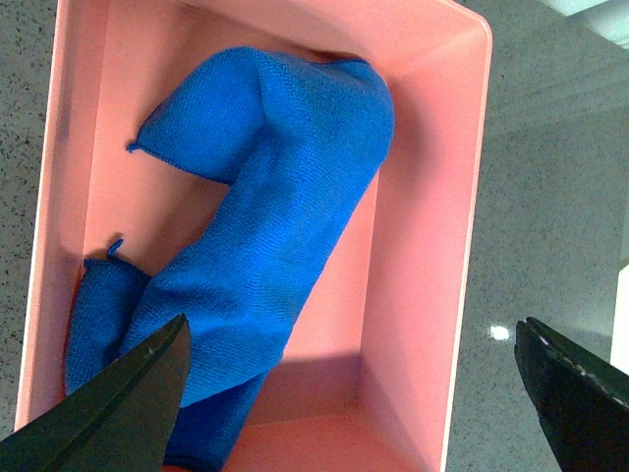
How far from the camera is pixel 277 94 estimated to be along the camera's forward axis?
0.233 metres

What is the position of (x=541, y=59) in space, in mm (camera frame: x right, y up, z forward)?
(274, 220, 469)

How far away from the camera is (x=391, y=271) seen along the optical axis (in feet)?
1.072

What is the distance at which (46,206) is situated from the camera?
15.5 centimetres

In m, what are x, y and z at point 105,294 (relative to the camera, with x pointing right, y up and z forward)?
(-0.131, -0.034, 0.244)

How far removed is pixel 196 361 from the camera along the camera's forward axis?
0.744ft

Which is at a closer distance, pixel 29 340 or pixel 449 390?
pixel 29 340

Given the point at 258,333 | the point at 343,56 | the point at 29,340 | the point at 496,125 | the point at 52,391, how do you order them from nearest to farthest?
the point at 29,340
the point at 52,391
the point at 258,333
the point at 343,56
the point at 496,125

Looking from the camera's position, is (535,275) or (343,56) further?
(535,275)

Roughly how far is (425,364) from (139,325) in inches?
7.69

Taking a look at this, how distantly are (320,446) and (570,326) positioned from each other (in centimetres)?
39.6

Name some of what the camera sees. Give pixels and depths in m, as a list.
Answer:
- bin (427, 226): 0.300 m

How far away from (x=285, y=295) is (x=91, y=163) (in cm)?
15.3

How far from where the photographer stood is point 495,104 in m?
0.434

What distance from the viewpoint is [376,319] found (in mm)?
337

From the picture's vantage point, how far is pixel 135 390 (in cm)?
7.5

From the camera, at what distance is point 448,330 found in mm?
268

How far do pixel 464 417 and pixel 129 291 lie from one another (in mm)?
365
